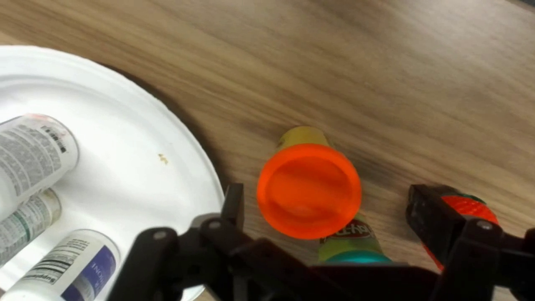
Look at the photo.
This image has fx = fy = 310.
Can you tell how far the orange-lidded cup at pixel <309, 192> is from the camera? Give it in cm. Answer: 15.4 centimeters
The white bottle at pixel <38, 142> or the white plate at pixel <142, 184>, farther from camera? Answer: the white plate
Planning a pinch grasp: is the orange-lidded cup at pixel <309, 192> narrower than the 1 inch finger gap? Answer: no
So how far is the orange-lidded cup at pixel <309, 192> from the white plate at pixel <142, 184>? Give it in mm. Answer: 128 millimeters
